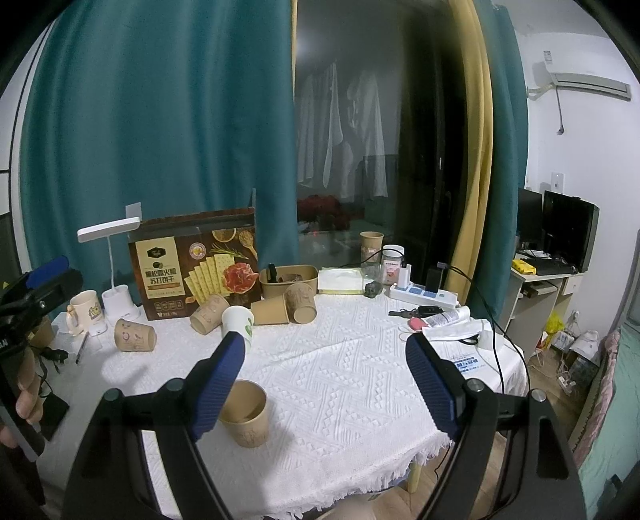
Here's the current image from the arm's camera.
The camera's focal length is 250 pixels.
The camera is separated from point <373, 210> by 145.6 cm.
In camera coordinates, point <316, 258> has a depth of 123.1 cm.
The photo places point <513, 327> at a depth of 129.6 cm.
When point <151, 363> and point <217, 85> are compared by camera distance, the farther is point <217, 85>.
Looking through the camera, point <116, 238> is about 51.7 cm away.
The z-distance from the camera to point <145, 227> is 45.4 cm.
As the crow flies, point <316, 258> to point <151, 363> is 93.6 cm.
